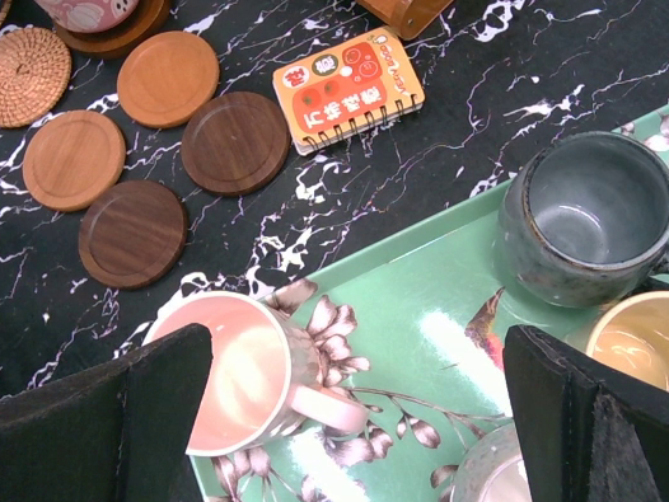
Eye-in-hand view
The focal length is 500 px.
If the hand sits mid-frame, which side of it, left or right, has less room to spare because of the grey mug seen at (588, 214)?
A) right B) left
A
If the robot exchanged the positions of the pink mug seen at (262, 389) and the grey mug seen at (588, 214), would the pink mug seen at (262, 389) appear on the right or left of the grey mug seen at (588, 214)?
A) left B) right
B
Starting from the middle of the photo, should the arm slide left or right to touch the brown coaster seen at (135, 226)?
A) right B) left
B
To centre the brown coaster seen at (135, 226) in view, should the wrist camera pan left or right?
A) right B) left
B
